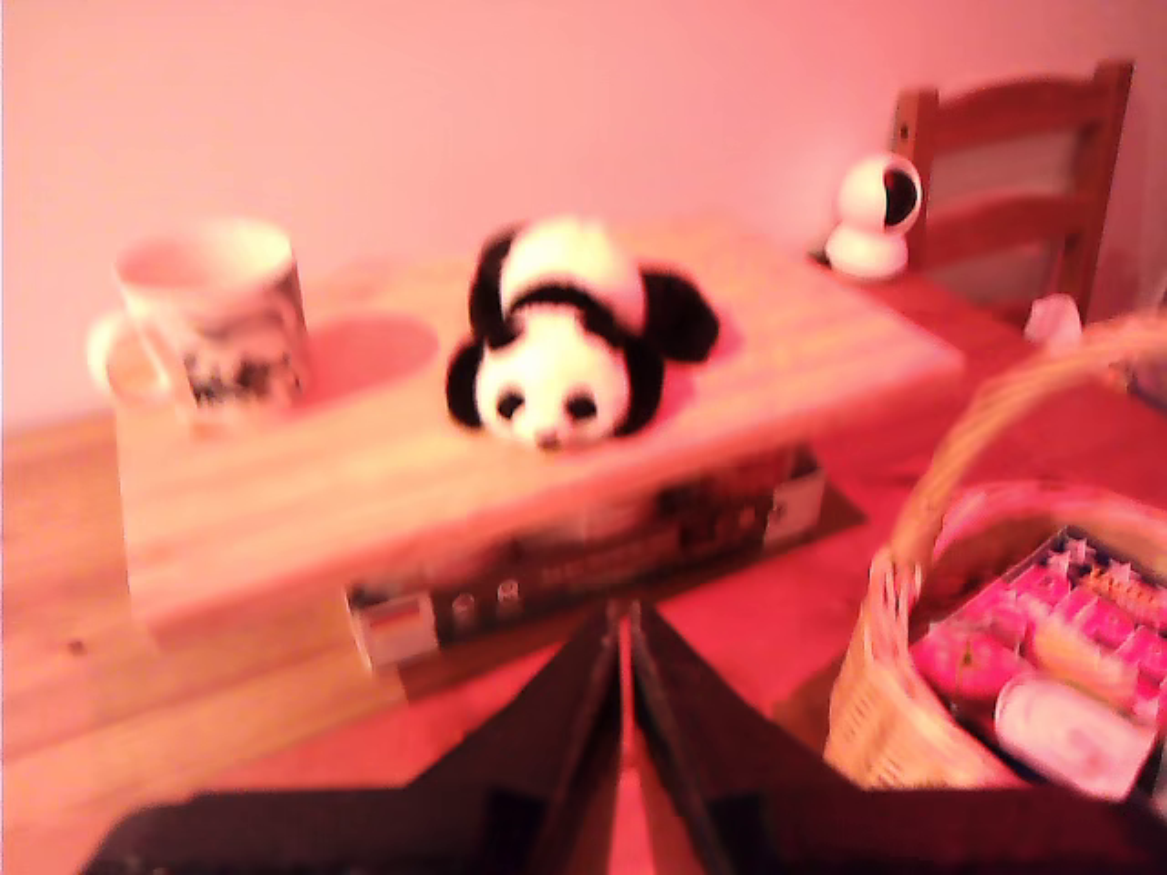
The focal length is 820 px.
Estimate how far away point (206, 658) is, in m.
0.492
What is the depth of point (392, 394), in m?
0.462
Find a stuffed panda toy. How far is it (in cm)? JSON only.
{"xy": [577, 327], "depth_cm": 41.2}
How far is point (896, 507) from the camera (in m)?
0.601
